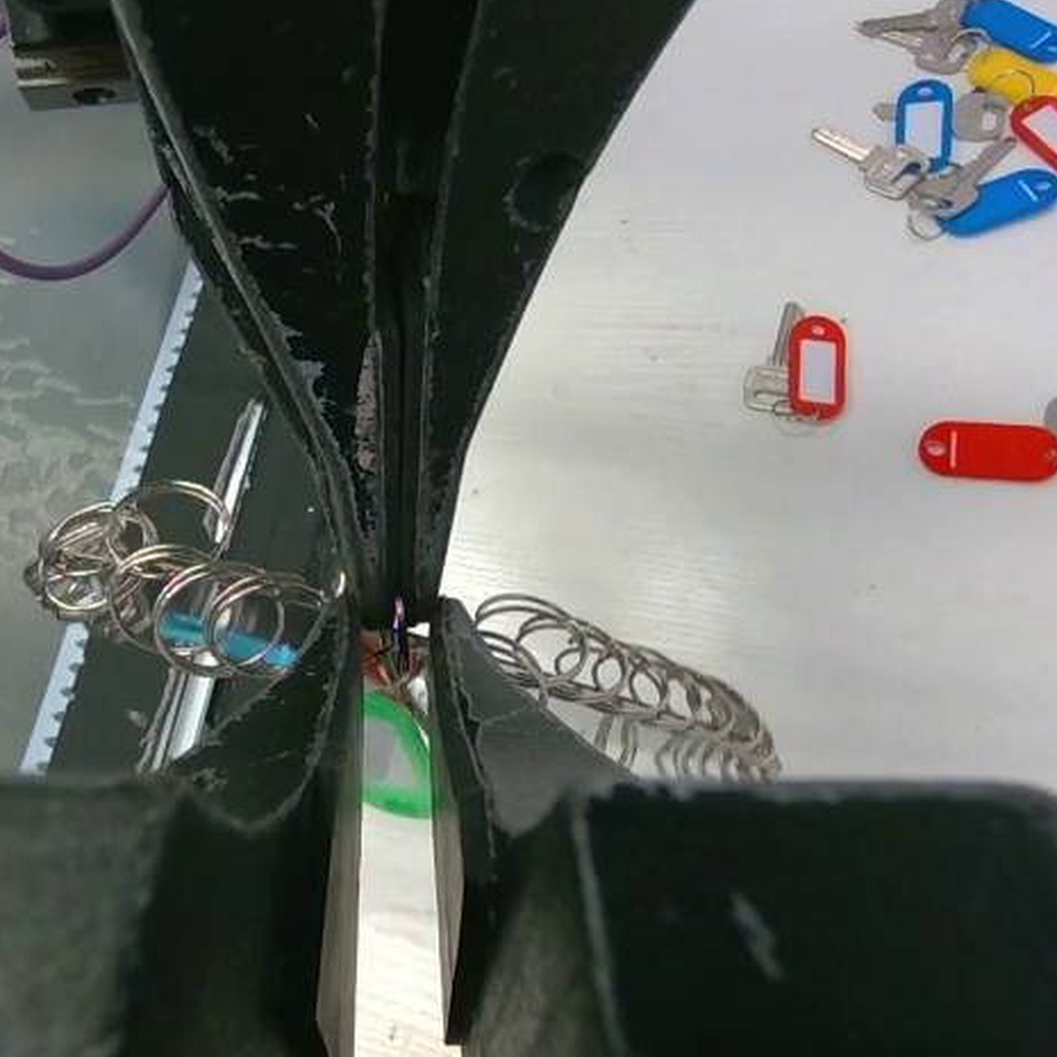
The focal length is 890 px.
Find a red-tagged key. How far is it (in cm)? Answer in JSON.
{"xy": [960, 448], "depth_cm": 33.8}
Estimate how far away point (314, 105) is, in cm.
7.2
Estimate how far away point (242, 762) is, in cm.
8.1
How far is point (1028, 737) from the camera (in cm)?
30.2
